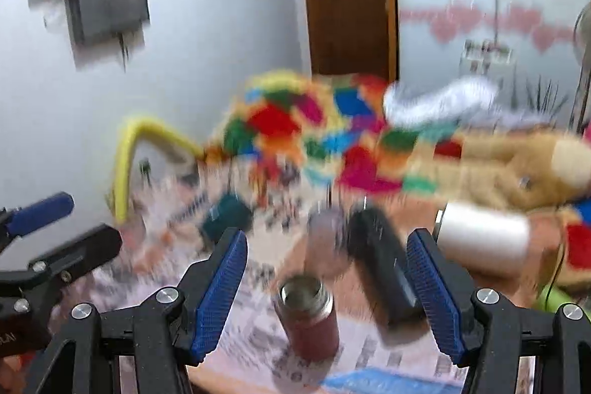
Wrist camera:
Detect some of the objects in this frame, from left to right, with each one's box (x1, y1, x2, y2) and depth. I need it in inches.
yellow foam tube: [112, 117, 204, 223], 50.5 in
colorful blanket: [222, 71, 462, 193], 41.8 in
black bottle: [347, 203, 424, 327], 16.3 in
white paper roll: [434, 202, 530, 277], 14.2 in

